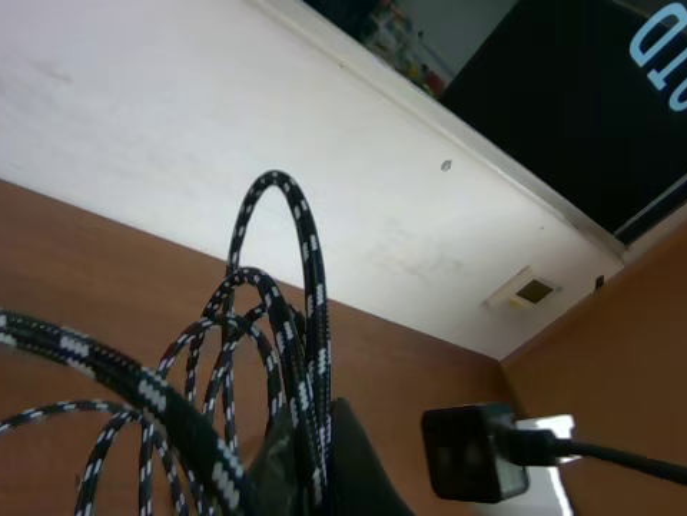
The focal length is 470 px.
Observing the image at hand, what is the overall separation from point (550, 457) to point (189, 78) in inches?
21.45

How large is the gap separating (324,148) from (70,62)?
33.0 cm

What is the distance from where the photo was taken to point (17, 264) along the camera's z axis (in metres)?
0.525

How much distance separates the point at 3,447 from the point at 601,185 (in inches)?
40.12

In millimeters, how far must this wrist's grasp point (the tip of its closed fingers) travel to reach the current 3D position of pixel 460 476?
165

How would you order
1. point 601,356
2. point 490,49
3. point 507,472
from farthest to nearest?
1. point 601,356
2. point 490,49
3. point 507,472

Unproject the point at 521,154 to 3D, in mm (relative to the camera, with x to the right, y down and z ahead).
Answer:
(314, -184, 833)

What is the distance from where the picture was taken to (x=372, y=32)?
0.638 m

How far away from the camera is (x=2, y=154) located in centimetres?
57.1

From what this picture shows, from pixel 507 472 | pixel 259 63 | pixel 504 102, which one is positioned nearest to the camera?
pixel 507 472

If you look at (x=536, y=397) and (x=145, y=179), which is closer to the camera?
(x=145, y=179)

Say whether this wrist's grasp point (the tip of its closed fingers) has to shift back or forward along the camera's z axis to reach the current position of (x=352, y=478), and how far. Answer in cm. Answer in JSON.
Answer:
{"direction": "back", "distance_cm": 3.2}

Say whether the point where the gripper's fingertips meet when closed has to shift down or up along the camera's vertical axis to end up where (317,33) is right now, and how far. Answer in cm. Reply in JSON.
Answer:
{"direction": "up", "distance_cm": 30.8}

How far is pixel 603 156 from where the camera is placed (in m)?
0.877

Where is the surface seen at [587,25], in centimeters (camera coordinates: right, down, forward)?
(36.2, -34.6, 69.9)

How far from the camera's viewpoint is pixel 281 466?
6.5 cm

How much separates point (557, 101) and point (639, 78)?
0.137 meters

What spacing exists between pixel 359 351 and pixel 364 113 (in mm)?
417

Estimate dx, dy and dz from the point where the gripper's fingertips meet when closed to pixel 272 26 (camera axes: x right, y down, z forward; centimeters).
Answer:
(-7.9, -30.6, 44.8)

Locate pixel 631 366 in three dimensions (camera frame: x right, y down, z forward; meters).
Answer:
(0.590, 0.222, 0.966)

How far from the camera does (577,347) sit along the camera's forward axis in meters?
1.070

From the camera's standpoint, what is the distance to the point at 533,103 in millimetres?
769

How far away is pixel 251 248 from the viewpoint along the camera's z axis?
2.524 ft

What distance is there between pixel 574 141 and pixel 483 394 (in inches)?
21.80

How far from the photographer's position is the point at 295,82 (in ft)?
1.952

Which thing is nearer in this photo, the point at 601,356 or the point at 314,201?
the point at 314,201

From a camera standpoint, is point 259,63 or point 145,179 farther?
point 145,179
